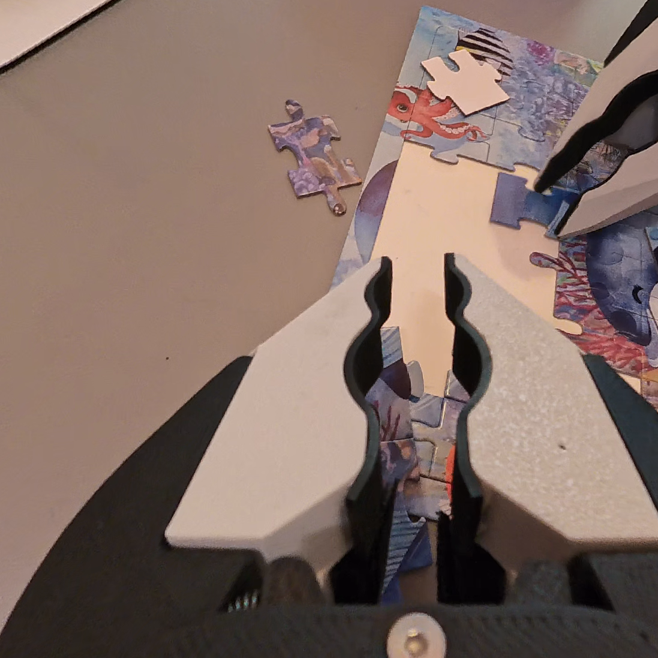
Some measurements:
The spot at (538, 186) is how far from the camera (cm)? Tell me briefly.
24.1 cm from the camera.
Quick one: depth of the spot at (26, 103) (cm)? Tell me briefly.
Depth: 25.7 cm.
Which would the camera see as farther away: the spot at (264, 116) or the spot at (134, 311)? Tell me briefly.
The farther one is the spot at (264, 116).
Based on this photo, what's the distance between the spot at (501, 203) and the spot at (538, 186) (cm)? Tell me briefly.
Just about 2.3 cm.
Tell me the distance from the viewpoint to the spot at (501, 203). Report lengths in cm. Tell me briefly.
The spot at (501, 203) sits about 24.4 cm away.
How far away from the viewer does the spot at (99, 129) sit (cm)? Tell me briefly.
25.3 cm.
